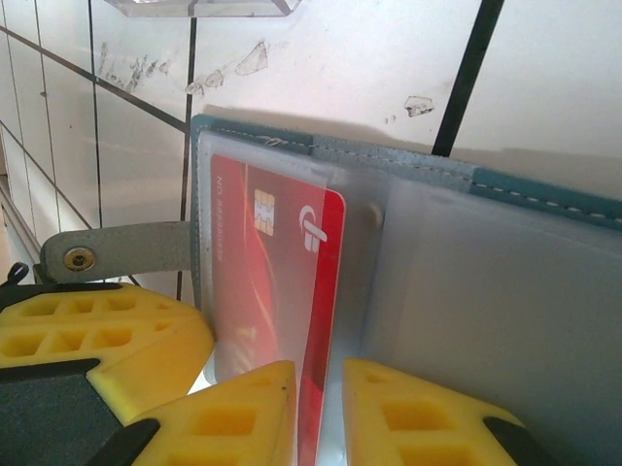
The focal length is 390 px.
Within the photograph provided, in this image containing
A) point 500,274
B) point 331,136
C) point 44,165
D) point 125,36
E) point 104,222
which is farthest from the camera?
point 44,165

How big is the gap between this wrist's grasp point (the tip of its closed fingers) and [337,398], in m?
0.008

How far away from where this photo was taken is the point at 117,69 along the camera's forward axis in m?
0.179

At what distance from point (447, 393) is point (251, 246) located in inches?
2.44

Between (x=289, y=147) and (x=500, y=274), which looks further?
(x=289, y=147)

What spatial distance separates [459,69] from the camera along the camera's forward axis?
7.2cm

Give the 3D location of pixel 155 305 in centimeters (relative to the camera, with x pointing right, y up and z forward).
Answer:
(-5.4, -2.4, 13.4)

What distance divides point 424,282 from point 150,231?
10.5cm

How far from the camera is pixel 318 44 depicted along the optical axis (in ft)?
0.308

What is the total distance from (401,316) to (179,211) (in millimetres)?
115

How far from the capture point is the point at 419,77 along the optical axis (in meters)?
0.077

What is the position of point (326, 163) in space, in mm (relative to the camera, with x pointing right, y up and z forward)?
(3, 16, 85)

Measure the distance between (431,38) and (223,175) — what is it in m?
0.065

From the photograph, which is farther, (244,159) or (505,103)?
(244,159)

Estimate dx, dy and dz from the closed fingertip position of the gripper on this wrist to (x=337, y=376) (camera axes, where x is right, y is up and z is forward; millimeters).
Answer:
(5, 0, 1)

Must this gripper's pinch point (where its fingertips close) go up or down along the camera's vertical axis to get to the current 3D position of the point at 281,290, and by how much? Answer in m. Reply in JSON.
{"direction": "up", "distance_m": 0.020}

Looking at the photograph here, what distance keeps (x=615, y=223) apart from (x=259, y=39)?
9.6 cm

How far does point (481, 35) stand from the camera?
6.8 cm

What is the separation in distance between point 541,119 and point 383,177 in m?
0.029

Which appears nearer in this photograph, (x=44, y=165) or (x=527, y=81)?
(x=527, y=81)

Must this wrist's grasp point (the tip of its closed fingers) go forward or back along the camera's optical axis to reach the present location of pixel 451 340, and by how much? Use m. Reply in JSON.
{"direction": "back", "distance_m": 0.020}

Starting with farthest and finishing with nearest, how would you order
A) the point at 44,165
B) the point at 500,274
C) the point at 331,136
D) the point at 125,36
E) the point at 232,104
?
the point at 44,165 > the point at 125,36 > the point at 232,104 > the point at 331,136 > the point at 500,274

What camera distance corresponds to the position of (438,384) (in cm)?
7.7

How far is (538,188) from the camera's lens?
0.064 m

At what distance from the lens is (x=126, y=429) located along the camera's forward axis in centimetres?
6.1

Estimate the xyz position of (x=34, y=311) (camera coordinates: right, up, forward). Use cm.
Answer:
(-9.2, -2.5, 12.6)

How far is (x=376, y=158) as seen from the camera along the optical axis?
3.35 inches
